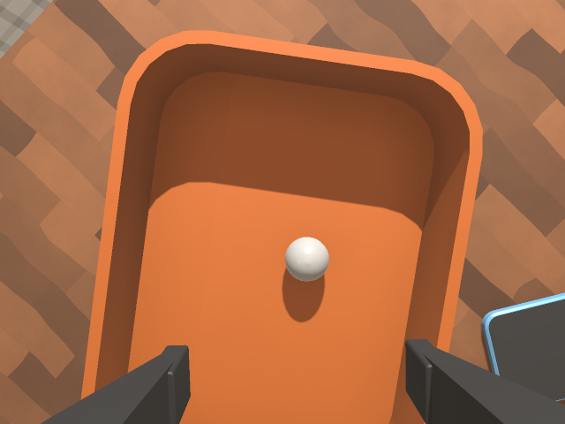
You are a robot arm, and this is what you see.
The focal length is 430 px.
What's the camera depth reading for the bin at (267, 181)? 0.313 m
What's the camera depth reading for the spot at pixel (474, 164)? 0.252 m
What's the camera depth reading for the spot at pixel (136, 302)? 0.318 m
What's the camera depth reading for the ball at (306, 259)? 0.285 m
